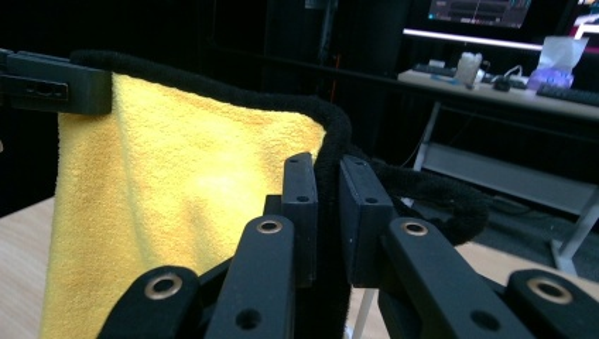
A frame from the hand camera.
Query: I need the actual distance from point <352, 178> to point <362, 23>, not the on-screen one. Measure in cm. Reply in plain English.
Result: Point <362, 23> lies at a distance from point <352, 178> of about 188.3 cm.
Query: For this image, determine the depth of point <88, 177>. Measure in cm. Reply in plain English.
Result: Along the camera's viewing axis, point <88, 177> is 15.3 cm out.
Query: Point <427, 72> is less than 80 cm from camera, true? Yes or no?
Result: no
